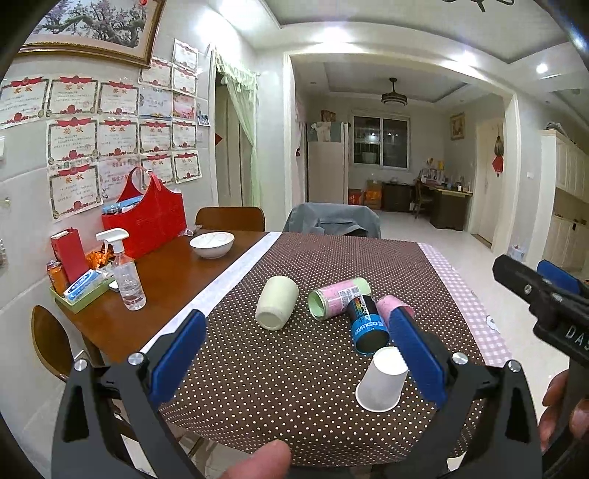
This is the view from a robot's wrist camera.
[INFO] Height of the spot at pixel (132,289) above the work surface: 5.5 centimetres.
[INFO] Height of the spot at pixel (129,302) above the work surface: 2.1 centimetres.
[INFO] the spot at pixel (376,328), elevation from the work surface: 5.9 centimetres.
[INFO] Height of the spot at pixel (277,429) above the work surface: 0.0 centimetres.
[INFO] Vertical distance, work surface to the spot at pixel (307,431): 0.0 centimetres.
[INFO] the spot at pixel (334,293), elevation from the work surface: 6.2 centimetres.
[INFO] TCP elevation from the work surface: 23.6 centimetres.
